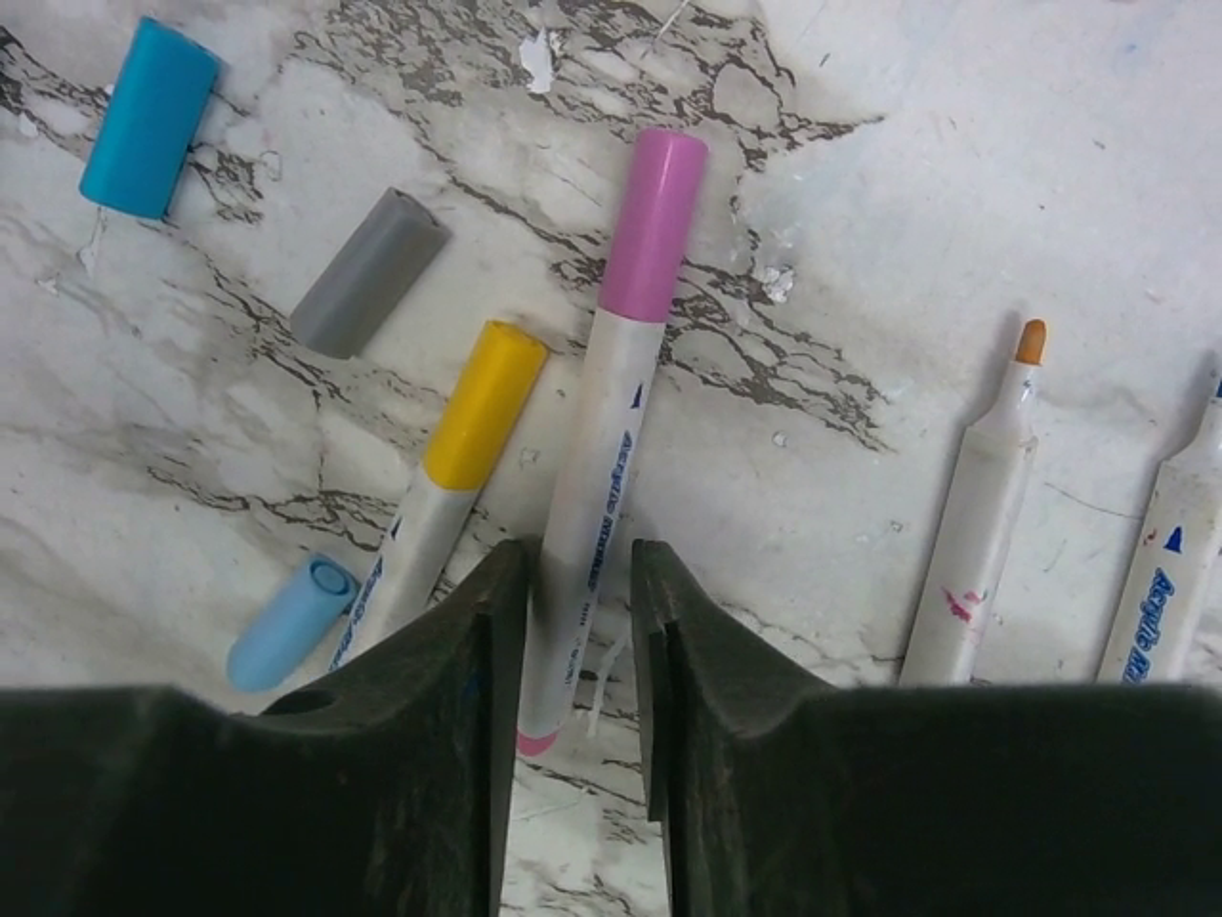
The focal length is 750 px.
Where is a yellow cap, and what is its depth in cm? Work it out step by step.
Pixel: (503, 367)
Edge pixels: (445, 488), (520, 331)
Apparent size = √((520 - 445)² + (488 - 331)²) = 174 px
Real size ≈ 3.2 cm
Depth = focal length · real size / apparent size = 750 · 3.2 / 174 = 13.8 cm
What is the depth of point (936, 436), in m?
0.142
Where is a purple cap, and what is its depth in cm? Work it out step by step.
Pixel: (669, 157)
Edge pixels: (631, 317), (675, 133)
Apparent size = √((675 - 631)² + (317 - 133)²) = 189 px
Real size ≈ 3.0 cm
Depth = focal length · real size / apparent size = 750 · 3.0 / 189 = 11.9 cm
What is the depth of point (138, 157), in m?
0.124
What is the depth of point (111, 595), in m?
0.160
